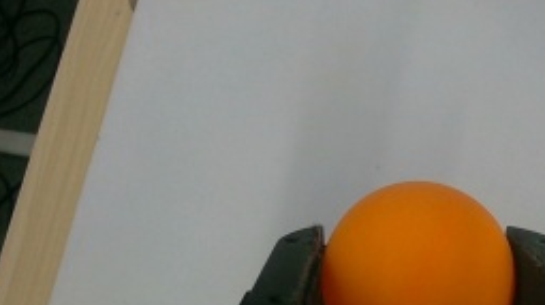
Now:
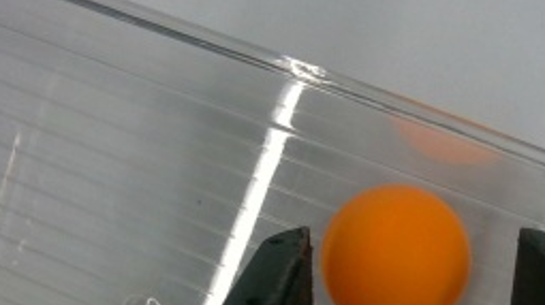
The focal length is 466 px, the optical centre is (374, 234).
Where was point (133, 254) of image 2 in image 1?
out of view
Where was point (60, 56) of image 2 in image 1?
out of view
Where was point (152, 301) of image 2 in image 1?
out of view
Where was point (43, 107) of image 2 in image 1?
out of view
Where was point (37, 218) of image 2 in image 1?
out of view
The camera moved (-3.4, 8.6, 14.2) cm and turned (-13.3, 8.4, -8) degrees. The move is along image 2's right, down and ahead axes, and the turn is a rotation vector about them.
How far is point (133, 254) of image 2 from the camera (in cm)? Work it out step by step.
Match in image 1: out of view, so can't triangulate
Depth by eye ~ 16.4 cm
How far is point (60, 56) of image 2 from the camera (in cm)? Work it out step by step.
Match in image 1: out of view, so can't triangulate
Depth by eye ~ 16.5 cm
